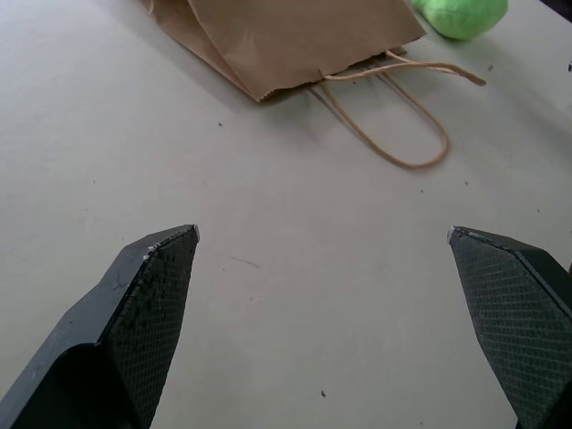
**Question:** Check which of the point at column 21, row 251 and the point at column 511, row 277 is farther from the camera.
**Answer:** the point at column 21, row 251

**Question:** Check which of the point at column 452, row 49 and the point at column 390, row 322 is farther from the camera.
**Answer:** the point at column 452, row 49

**Question:** Check which of the point at column 57, row 76 and the point at column 103, row 201 is farther from the camera.
**Answer:** the point at column 57, row 76

**Question:** Depth reading at the point at column 302, row 368? In centimeters, please. Roughly is fine. Spell it out.
**Answer:** fifteen centimetres

**Question:** Between the point at column 103, row 201 and the point at column 452, row 49, what's the distance? In centimeters, please. Roughly is fine. Spell it out.
**Answer:** thirty-seven centimetres

